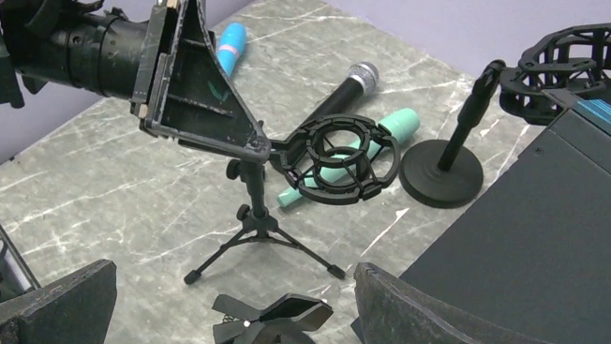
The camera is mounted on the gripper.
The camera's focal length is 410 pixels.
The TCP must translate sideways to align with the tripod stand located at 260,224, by 0.7 inches right.
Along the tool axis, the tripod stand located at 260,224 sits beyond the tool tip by 9.1 inches.
